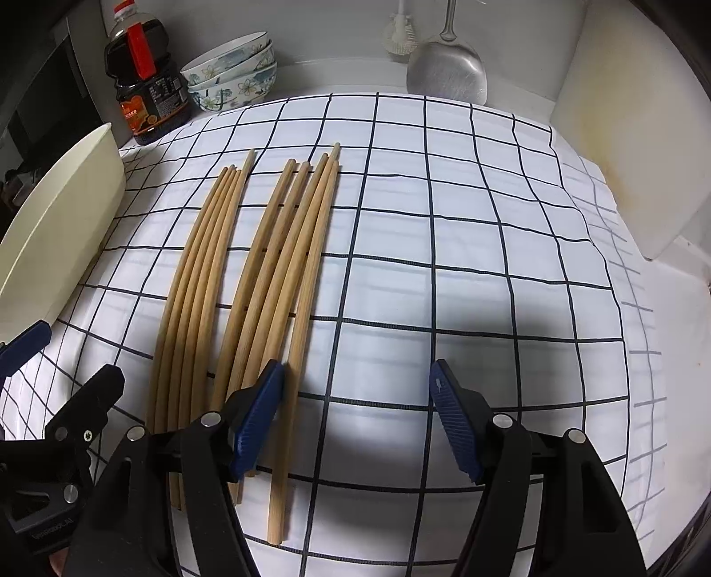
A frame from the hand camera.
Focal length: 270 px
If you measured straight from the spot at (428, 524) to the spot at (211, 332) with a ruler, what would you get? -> 14.3 cm
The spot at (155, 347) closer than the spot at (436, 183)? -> yes
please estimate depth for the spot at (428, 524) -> 8.9 cm
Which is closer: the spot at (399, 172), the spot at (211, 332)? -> the spot at (211, 332)
